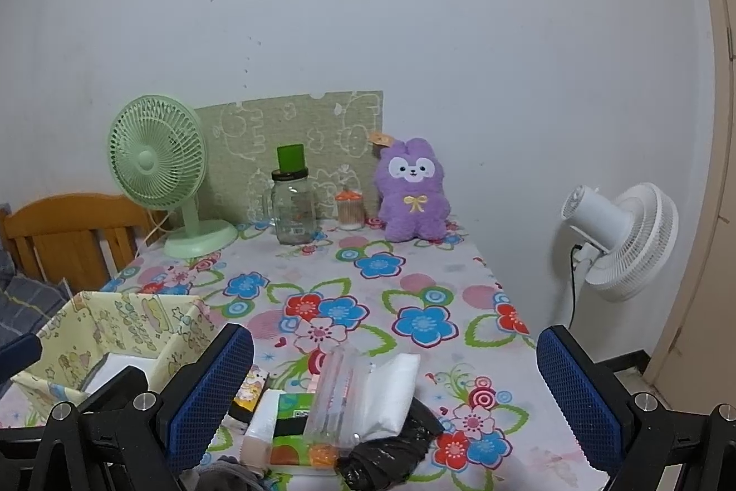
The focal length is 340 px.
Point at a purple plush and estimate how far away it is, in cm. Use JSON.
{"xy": [407, 173], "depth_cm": 65.6}
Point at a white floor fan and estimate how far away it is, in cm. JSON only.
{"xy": [630, 233], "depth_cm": 61.3}
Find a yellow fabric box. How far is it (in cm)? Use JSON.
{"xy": [175, 334], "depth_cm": 23.8}
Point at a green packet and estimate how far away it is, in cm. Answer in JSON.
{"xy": [293, 455], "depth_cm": 21.2}
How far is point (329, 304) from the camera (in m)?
0.458
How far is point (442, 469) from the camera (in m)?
0.227
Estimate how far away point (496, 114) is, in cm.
72.1
